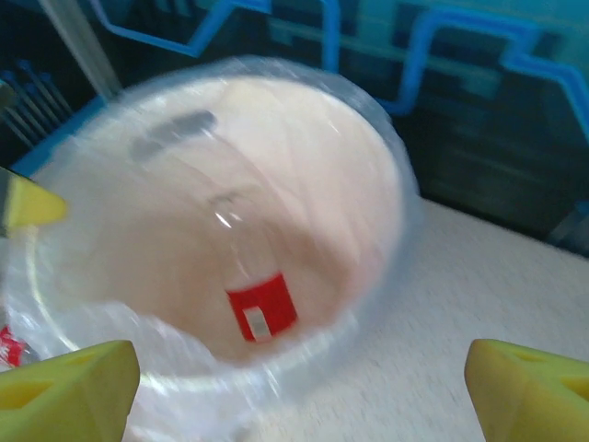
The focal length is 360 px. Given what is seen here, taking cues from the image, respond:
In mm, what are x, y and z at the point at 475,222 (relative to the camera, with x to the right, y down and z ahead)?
(288, -4, 575)

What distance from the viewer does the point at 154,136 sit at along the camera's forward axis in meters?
0.335

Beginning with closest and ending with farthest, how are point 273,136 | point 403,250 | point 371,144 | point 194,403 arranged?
point 194,403 < point 403,250 < point 371,144 < point 273,136

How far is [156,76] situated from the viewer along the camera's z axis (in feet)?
2.389

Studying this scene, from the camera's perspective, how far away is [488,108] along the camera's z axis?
44.0 cm

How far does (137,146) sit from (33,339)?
181mm

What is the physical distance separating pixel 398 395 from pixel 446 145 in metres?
0.343

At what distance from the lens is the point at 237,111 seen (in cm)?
34.9

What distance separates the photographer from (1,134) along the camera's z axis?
0.680 m

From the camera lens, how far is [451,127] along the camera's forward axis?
1.596ft

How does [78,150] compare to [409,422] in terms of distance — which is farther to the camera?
[409,422]

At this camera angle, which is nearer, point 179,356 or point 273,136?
point 179,356

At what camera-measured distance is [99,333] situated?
219 millimetres

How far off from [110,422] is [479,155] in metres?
0.530

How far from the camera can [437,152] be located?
529 millimetres

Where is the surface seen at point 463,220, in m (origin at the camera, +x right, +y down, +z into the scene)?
(0.269, -0.007, 0.577)

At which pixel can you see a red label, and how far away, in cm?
[261, 309], 39.2 cm

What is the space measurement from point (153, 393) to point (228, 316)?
0.292 meters
